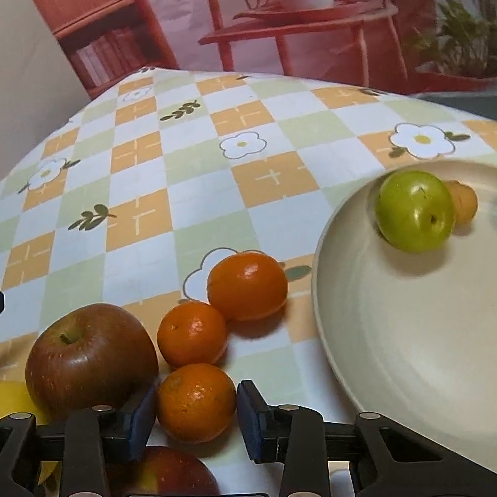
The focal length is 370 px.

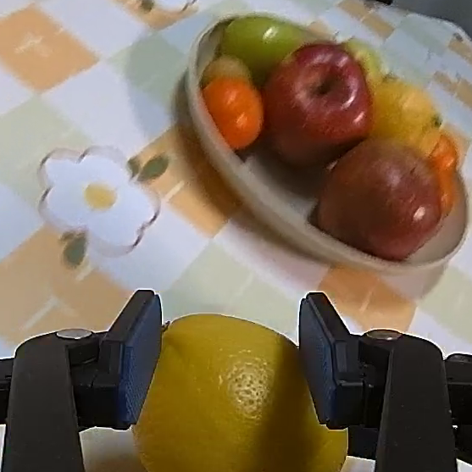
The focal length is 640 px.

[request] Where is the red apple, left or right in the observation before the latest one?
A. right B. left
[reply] B.
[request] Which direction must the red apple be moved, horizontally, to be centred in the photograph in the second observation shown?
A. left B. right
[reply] A.
